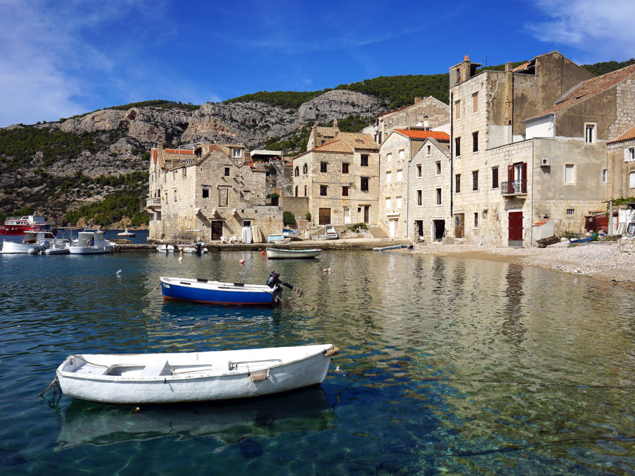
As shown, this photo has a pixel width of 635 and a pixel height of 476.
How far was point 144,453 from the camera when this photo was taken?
677cm

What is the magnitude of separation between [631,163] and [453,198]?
49.1ft

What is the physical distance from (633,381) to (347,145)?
49.6 meters

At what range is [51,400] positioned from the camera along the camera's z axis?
28.6 feet

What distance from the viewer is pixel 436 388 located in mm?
8857

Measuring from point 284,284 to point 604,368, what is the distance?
10508 mm

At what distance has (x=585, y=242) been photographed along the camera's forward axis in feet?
104

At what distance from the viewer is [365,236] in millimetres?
52921

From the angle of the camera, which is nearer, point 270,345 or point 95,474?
point 95,474

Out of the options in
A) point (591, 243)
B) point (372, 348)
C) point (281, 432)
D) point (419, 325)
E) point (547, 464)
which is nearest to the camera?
point (547, 464)

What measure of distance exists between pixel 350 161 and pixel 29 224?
5715cm

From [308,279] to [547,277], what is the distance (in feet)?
41.4

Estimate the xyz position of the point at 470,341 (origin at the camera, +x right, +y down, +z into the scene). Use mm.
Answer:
(4097, 2772, 12038)

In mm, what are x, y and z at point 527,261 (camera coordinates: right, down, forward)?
(13850, 1518, 29517)

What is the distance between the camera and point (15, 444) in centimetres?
709

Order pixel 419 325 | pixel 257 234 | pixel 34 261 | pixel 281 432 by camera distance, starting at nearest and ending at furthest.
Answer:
pixel 281 432 → pixel 419 325 → pixel 34 261 → pixel 257 234

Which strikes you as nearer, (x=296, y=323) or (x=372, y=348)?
(x=372, y=348)

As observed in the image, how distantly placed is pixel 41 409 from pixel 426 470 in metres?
6.83

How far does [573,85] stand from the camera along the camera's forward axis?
3936cm

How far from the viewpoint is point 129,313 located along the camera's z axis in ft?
54.1

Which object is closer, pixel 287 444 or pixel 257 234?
pixel 287 444

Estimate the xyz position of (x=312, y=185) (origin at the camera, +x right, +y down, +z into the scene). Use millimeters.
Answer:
(-536, -6352, 54774)

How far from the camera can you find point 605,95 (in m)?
33.7
